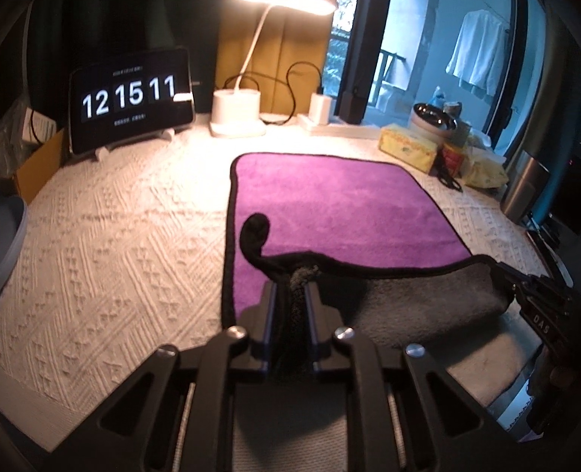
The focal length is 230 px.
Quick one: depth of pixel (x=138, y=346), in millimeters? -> 124
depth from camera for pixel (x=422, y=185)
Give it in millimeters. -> 350
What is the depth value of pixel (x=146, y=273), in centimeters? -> 16.6
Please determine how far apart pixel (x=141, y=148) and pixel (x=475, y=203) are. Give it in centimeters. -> 62.7
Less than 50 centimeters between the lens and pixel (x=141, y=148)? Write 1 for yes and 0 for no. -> 1
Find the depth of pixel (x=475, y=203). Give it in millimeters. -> 344
